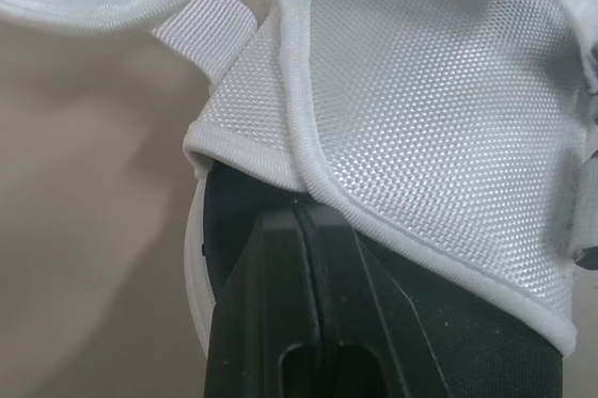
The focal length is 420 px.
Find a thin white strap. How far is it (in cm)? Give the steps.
Pixel: (209, 32)
Endpoints: (185, 7), (238, 53)
Size in the image = sqrt((238 - 185)**2 + (53 - 7)**2) = 70 px
Actual size ~ 1.8 cm
Depth = focal length * actual size / size in the image = 420 * 1.8 / 70 = 10.8 cm
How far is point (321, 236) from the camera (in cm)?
7.6
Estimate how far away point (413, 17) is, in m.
0.108
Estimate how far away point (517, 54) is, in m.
0.112
